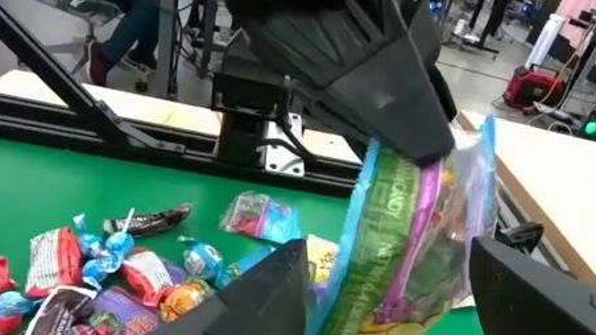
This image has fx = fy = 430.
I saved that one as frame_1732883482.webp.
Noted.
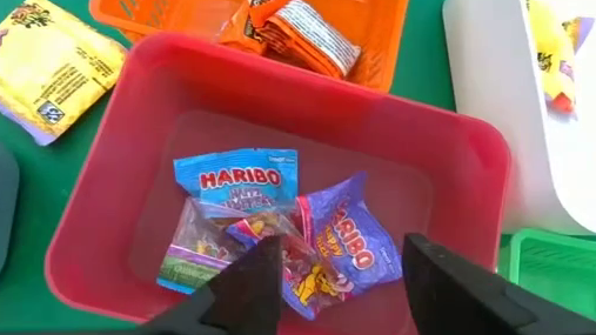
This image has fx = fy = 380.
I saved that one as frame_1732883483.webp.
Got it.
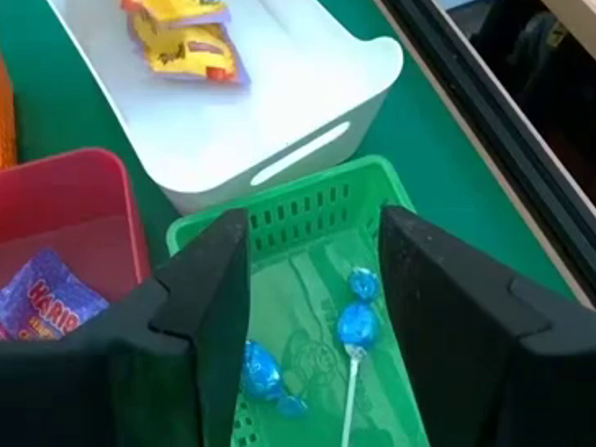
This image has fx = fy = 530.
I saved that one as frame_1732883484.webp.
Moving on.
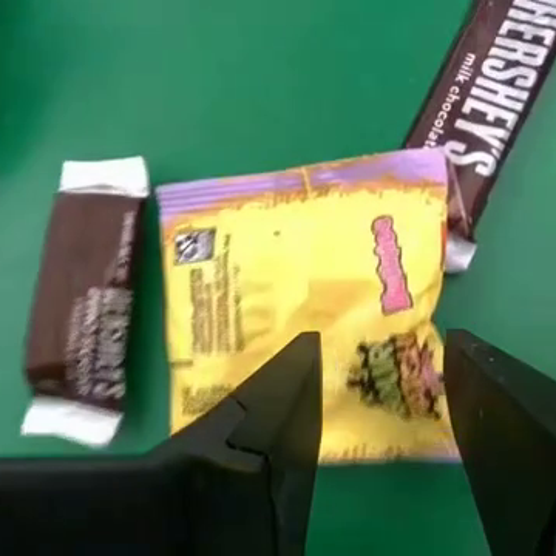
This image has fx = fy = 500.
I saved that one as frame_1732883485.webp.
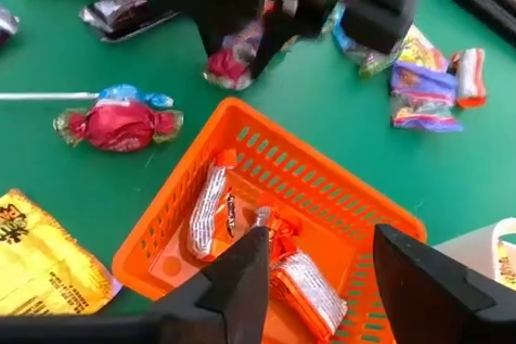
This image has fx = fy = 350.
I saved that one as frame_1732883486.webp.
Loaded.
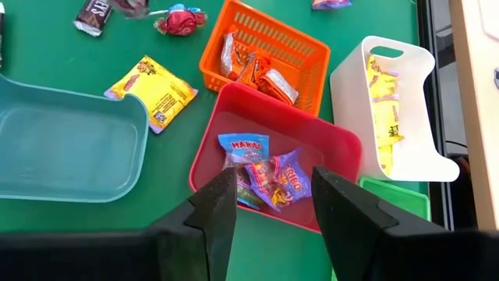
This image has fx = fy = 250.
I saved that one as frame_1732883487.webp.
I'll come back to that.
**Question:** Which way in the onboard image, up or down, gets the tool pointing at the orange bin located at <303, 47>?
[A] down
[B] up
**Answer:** [B]

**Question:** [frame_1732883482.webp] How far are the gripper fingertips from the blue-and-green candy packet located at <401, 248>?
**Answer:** 0.6cm

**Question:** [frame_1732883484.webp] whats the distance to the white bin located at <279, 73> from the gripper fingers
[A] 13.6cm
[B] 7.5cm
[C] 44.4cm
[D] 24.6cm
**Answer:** [D]

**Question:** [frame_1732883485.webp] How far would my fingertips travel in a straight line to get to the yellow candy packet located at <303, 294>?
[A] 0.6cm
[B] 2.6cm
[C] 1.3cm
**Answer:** [B]

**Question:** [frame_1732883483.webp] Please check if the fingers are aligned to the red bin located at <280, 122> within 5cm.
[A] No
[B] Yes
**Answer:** [B]

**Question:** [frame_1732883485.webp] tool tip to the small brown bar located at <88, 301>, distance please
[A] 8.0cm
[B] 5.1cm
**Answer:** [A]

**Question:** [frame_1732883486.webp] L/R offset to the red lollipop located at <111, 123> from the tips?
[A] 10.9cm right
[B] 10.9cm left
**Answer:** [B]

